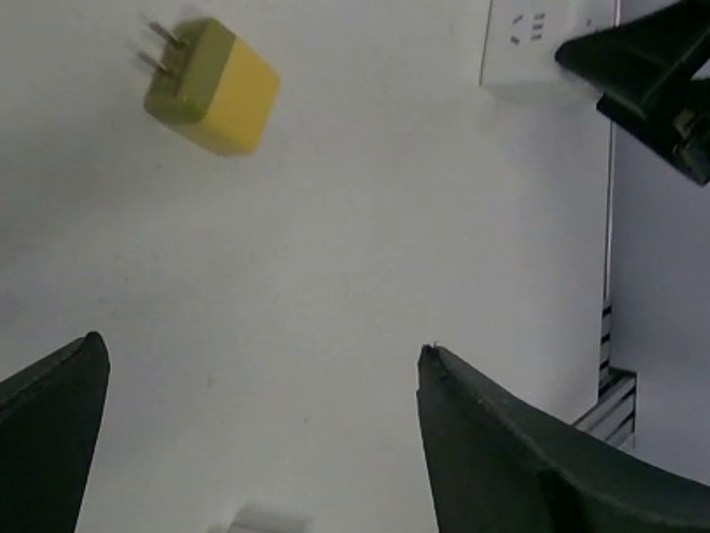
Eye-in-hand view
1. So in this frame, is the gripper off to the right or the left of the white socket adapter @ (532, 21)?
Left
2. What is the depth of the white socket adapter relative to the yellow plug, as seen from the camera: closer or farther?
Farther
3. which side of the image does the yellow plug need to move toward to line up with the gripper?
Right
